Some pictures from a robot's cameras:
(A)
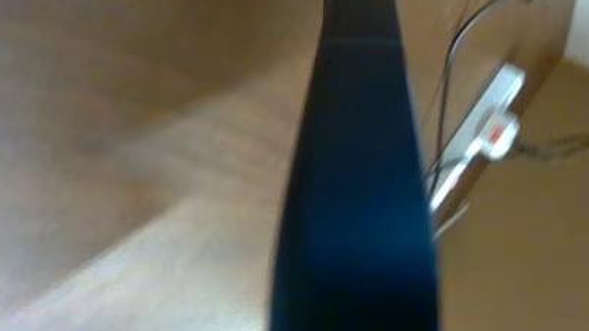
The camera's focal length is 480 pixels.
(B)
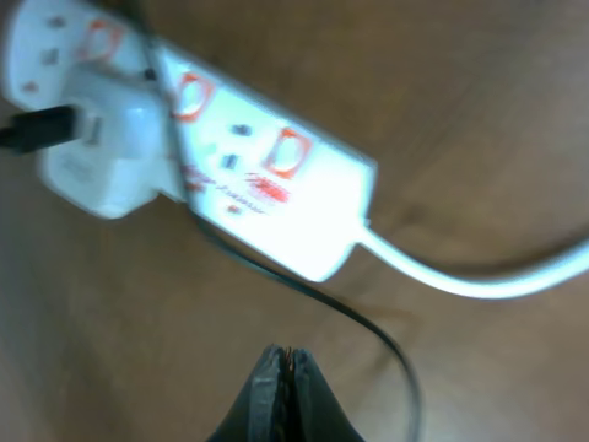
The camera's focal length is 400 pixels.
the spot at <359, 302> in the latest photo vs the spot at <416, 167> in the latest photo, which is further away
The spot at <359, 302> in the latest photo.
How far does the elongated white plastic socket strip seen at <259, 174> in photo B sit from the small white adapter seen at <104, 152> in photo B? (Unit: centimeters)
7.2 cm.
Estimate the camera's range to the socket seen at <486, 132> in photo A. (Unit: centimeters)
56.1 cm.
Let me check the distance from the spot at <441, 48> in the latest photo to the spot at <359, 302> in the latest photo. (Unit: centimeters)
14.5 cm.
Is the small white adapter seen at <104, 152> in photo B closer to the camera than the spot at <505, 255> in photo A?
Yep.
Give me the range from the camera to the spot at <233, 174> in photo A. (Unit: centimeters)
26.8 cm.
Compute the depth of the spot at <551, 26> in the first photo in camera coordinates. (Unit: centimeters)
66.4 cm.
